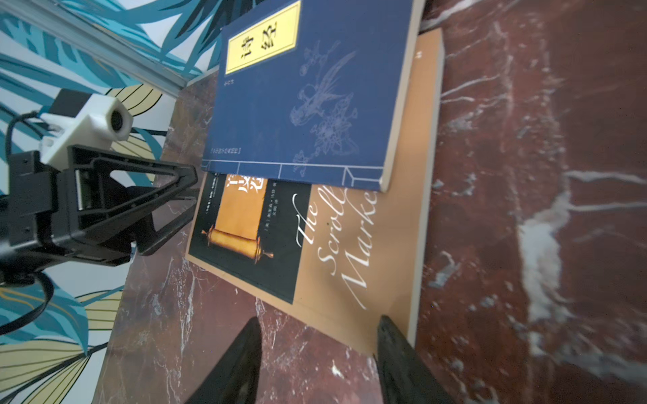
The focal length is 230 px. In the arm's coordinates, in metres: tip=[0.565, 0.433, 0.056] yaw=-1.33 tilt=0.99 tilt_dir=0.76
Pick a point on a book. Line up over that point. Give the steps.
Book: at (315, 68)
Going straight down, the gripper lands at: (342, 323)
Gap right in the image ≈ -0.004 m
Gap up in the image ≈ 0.136 m
Image right, in the arm's axes = (cos(yaw), sin(yaw)) = (cos(-1.33), sin(-1.33)) = (0.238, -0.971)
Image up, in the arm's axes = (-sin(yaw), cos(yaw)) = (0.971, 0.238)
Move = gap right × image right + gap up × image up = -0.004 × (0.238, -0.971) + 0.136 × (0.971, 0.238) = (0.131, 0.036) m
New position = tip + move = (0.565, 0.433) + (0.131, 0.036) = (0.696, 0.469) m
Length of the move = √(0.131² + 0.036²) = 0.136 m
Already lined up (within 0.02 m)? 0.136 ≥ 0.02, so no
